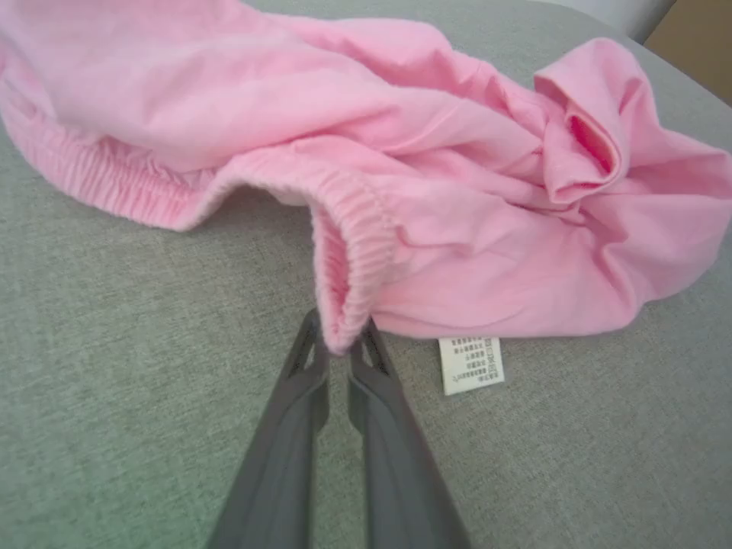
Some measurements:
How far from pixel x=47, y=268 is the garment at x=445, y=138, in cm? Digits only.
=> 13.9
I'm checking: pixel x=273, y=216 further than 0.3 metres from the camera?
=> No.
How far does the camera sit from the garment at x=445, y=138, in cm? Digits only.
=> 12.9
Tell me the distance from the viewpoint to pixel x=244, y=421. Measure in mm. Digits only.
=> 109
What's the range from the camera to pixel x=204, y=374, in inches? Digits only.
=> 4.4
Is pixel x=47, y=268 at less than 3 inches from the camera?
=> No.
